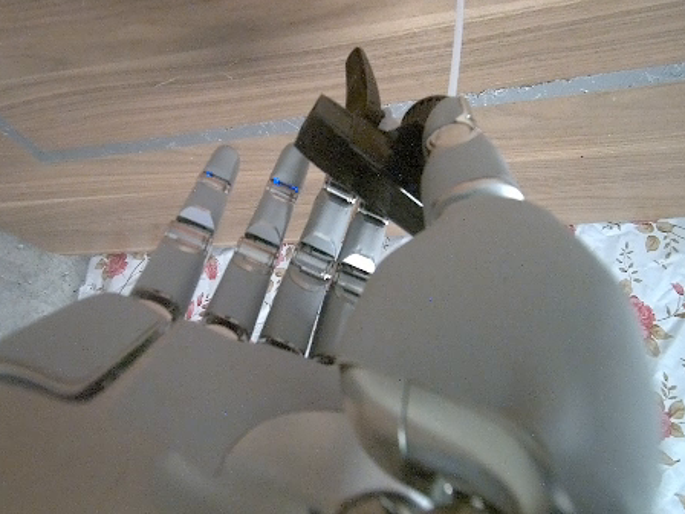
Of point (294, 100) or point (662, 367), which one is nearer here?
point (294, 100)

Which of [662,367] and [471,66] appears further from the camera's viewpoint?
[662,367]

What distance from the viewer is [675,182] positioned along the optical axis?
0.470 m

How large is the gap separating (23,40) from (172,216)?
0.260 metres

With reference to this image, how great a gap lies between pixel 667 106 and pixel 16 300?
88.8 cm

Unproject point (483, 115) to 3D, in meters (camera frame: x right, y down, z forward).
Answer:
(0.133, -0.125, 0.345)

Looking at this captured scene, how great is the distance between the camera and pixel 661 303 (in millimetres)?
526

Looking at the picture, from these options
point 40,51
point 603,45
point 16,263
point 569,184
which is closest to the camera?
point 40,51

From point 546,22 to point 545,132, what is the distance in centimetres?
12.4

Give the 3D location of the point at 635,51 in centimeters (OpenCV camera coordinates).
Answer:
(22.6, -14.8, 29.6)

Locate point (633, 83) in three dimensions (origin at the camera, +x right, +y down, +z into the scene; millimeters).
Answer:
(247, -137, 323)

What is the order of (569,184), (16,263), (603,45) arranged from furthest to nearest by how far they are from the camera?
(16,263), (569,184), (603,45)

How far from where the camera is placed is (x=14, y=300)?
0.515 metres

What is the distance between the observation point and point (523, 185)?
45.7 cm

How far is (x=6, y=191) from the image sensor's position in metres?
0.406

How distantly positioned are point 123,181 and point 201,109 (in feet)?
0.564

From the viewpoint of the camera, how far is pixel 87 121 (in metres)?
0.314

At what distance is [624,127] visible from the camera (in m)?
0.371

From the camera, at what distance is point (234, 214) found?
1.596 ft

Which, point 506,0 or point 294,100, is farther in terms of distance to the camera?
point 294,100

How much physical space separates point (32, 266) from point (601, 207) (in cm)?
91.3

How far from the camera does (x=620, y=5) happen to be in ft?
0.857

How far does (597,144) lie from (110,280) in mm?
739
